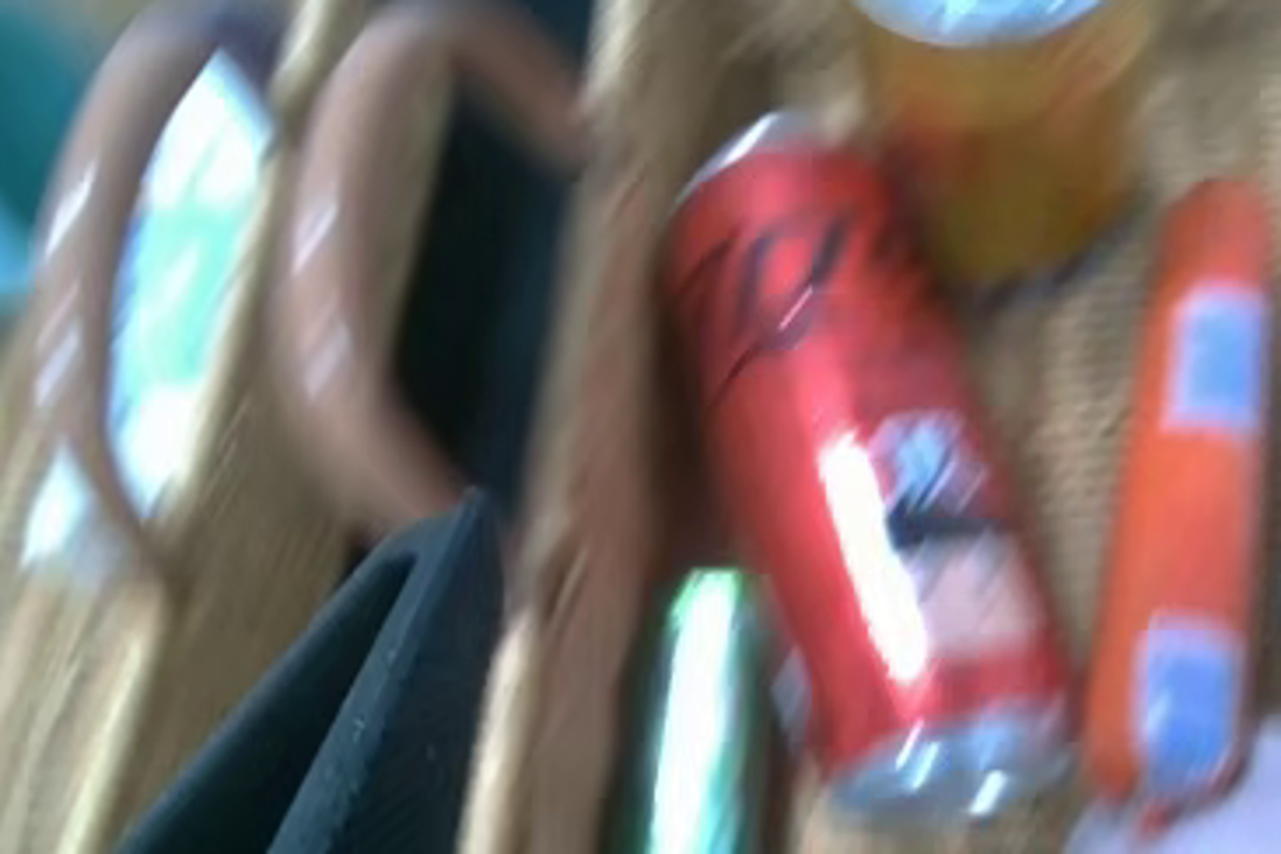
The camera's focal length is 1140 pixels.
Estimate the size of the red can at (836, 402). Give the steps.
Physical size ≈ 15.8 cm
Edge pixels: (746, 135), (975, 815)
Size in the image = √((975 − 746)² + (815 − 135)²) = 718 px
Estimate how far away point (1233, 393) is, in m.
0.24
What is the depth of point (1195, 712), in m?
0.20
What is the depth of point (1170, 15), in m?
0.32
